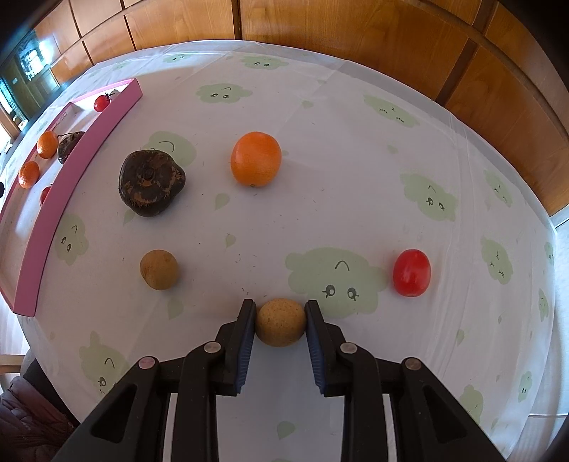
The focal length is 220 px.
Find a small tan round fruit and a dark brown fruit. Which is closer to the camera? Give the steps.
Small tan round fruit: at (280, 321), depth ≈ 10.4 cm
Dark brown fruit: at (151, 187), depth ≈ 12.5 cm
Depths: 10.4 < 12.5
Closer: small tan round fruit
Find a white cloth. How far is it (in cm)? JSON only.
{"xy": [338, 141], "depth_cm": 16.9}
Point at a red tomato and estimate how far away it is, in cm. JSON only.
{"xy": [411, 272], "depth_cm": 11.6}
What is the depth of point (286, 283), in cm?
13.0
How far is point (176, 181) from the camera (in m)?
0.13
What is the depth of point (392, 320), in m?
0.12
